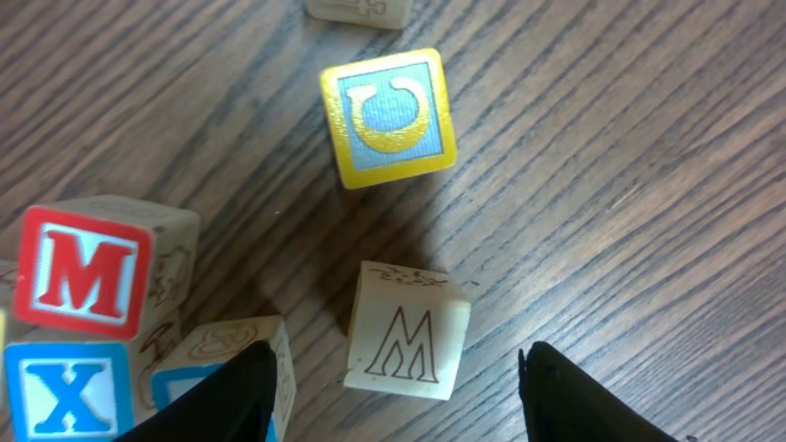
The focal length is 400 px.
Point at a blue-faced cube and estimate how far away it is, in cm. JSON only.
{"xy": [386, 91], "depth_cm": 9.6}
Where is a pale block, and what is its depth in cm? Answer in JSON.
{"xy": [410, 311], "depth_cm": 10.6}
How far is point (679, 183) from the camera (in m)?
0.137
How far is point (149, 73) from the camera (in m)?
0.120
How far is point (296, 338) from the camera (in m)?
0.136
